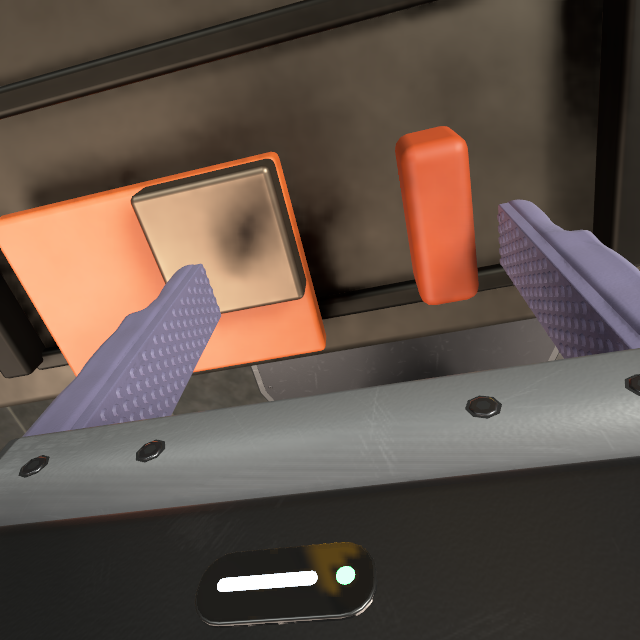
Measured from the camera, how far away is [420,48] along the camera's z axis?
200 mm

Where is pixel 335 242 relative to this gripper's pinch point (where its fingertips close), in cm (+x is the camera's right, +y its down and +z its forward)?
(-0.3, -1.8, 6.0)

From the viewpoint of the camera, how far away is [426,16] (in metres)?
0.195

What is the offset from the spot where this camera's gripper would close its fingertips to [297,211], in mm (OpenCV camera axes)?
(-22, -32, 53)

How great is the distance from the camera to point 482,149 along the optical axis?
0.719 feet

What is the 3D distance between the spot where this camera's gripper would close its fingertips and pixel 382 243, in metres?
0.065

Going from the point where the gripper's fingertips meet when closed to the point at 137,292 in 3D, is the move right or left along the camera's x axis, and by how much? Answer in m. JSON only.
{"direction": "left", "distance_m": 0.100}

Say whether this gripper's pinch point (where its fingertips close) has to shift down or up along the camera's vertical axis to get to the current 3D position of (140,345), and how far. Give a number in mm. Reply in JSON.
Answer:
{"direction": "down", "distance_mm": 28}

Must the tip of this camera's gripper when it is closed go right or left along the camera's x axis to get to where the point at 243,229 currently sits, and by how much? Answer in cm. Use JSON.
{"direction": "left", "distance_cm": 4.2}

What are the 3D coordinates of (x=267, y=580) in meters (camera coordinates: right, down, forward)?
(-0.005, 0.027, 0.050)

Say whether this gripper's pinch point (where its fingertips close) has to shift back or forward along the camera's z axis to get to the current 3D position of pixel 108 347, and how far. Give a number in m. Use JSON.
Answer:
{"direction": "back", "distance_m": 0.047}

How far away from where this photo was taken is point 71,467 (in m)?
0.076

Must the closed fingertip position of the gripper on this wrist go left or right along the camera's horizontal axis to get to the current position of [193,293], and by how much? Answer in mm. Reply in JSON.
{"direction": "left", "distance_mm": 57}

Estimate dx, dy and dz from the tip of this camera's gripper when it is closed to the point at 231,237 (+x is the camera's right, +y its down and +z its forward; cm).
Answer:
(-4.8, -1.3, 1.7)

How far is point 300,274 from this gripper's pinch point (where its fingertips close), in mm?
35

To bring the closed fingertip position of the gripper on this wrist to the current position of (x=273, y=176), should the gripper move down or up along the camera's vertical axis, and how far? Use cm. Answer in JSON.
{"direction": "up", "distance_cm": 3.6}

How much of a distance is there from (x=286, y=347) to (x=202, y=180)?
0.095m

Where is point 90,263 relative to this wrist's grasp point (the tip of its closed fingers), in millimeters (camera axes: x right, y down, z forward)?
(-120, -6, 46)

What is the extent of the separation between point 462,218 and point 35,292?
0.672 feet

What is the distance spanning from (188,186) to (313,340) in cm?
9.7
